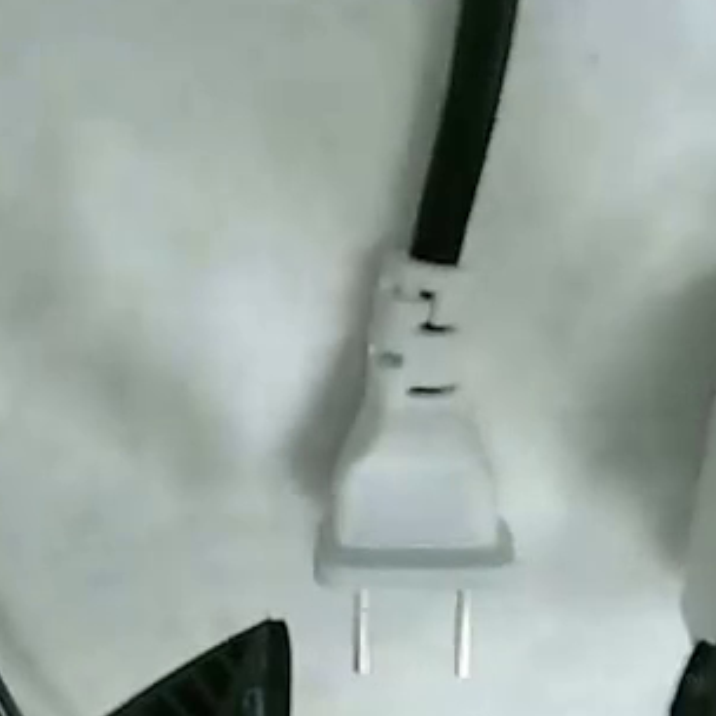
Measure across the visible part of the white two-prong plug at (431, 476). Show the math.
True span: about 1.9 cm
Edge pixels: (342, 455), (496, 492)
Span in the image = sqrt((496 - 342)^2 + (492 - 455)^2) = 158 px
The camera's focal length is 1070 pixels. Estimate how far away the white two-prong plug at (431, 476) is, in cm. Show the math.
Depth = focal length * true span / span in the image = 1070 * 1.9 / 158 = 12.9 cm
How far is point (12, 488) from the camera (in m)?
0.142
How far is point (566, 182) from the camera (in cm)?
11.1
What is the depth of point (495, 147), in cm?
10.9
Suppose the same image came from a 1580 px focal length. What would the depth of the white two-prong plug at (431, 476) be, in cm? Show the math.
Depth = focal length * true span / span in the image = 1580 * 1.9 / 158 = 19.0 cm
